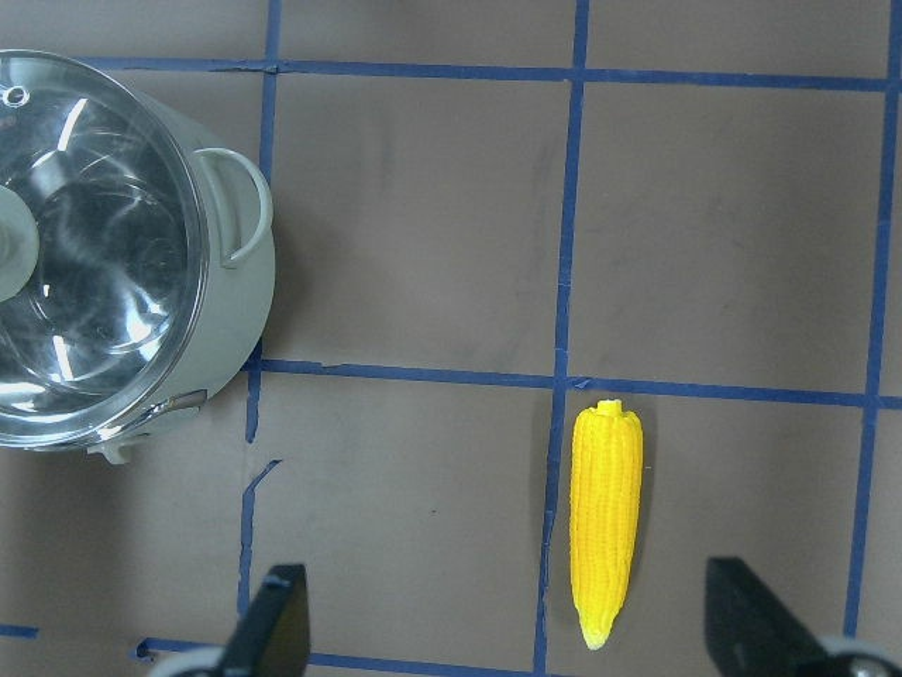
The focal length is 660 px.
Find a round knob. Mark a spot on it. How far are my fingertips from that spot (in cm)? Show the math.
Where the fingertips would meet: at (503, 576), depth ~ 16.0 cm
Round knob: at (17, 222), depth ~ 35.9 cm
Ahead = object depth - fingertip depth = 35.9 - 16.0 = 19.9 cm
Right of the fingertips ~ -25.3 cm
Down from the fingertips ~ -12.3 cm
Straight-line distance = sqrt(ahead**2 + right**2 + down**2) = sqrt(19.9**2 + (-25.3)**2 + (-12.3)**2) = 34.5 cm
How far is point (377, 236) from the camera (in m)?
0.520
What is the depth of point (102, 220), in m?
0.461
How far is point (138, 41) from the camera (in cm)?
52.7
